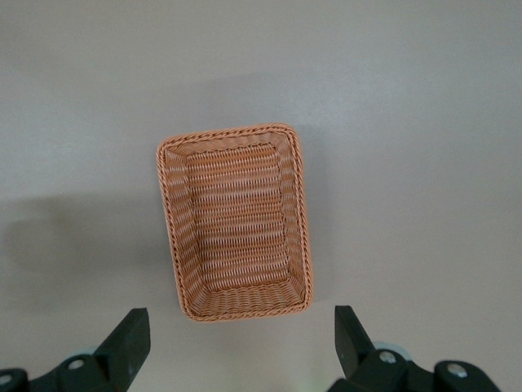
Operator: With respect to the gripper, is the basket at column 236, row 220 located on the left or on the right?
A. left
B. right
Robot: A
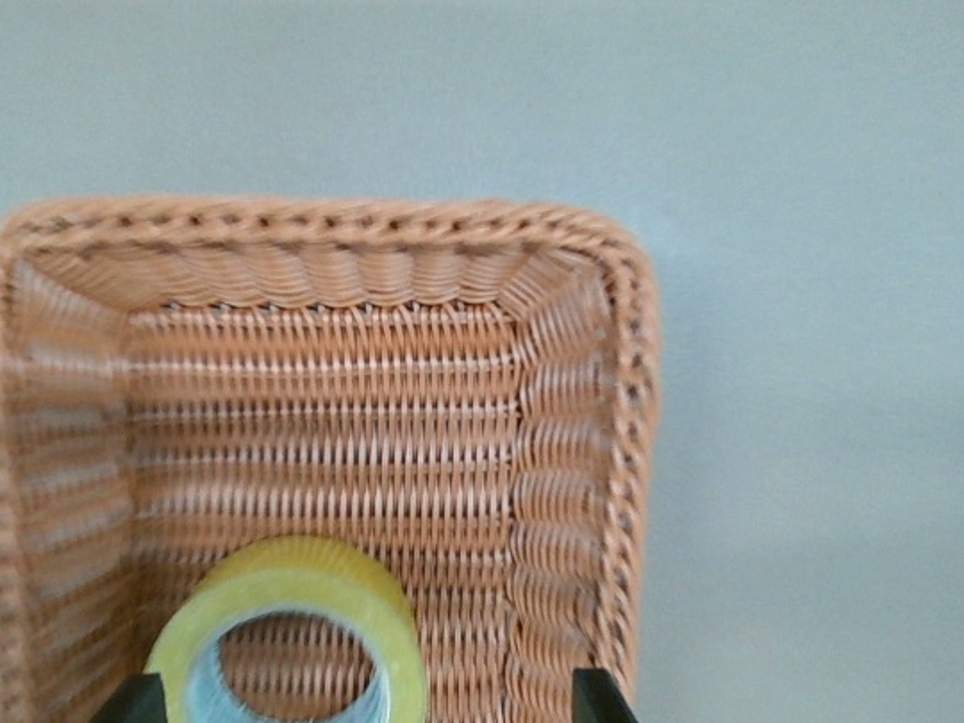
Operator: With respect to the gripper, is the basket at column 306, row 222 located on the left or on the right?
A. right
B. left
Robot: B
